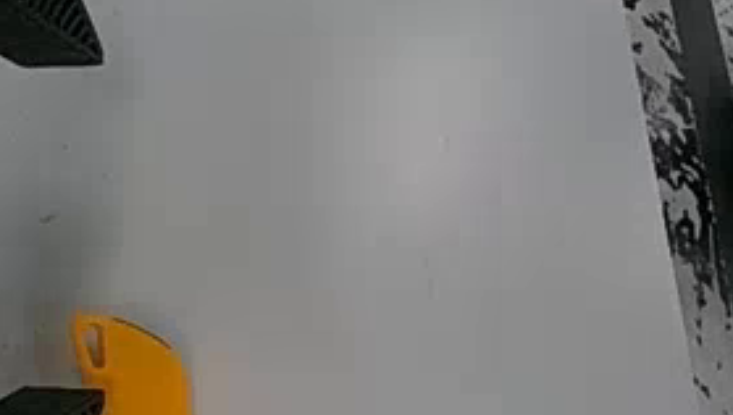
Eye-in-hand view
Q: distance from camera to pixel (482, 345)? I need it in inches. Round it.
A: 12
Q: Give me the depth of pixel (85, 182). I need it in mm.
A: 208
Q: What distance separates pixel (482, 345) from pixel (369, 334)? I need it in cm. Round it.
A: 7
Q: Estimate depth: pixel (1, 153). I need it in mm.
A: 194
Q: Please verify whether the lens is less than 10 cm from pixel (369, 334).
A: No.
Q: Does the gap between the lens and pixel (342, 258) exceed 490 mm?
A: No.
